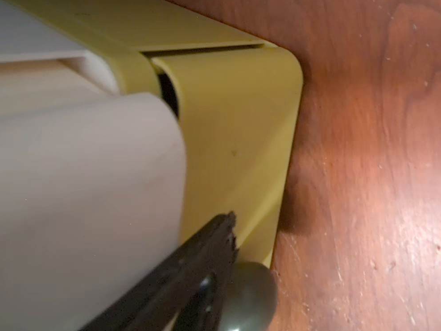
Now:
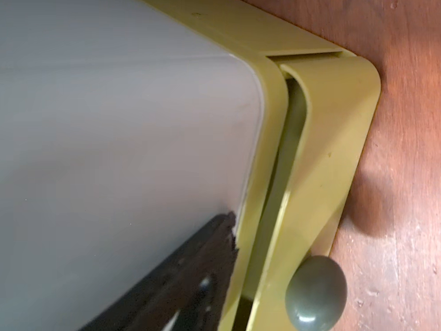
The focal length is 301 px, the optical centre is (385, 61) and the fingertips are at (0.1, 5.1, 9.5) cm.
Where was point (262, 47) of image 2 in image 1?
[145, 42]
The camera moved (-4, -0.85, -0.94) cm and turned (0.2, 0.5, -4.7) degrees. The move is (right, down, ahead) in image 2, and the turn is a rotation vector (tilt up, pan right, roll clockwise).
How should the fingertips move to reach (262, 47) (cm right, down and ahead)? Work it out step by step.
Same point in image 1: (145, 42)
Lens distortion: small
With the camera's turn undone = (145, 42) rotated by (-0.2, -0.5, 4.7) degrees = (143, 23)
Disparity in x = 143 − 262 = -119 px
Pixels from centre = 143 − 385 = -242 px
Depth = (focal length × move right − pixels from centre × move ahead) ÷ disparity = (301 × (-4) − (-242) × (-0.94)) ÷ (-119) = (-1204 − 227.48) ÷ (-119) = -1431.48 ÷ (-119) = 12.0 cm
Right of the camera = (x − centre x) × depth ÷ focal length = (262 − 385) × 12.0 ÷ 301 = -4.9 cm
Down from the camera = (y − centre y) × depth ÷ focal length = (47 − 61) × 12.0 ÷ 301 = -0.6 cm
Offset = (right, down, depth) − fingertips = (-4.9, -0.6, 12.0) − (0.1, 5.1, 9.5) = (-5.0, -5.7, 2.5) cm
Between the fingers? no
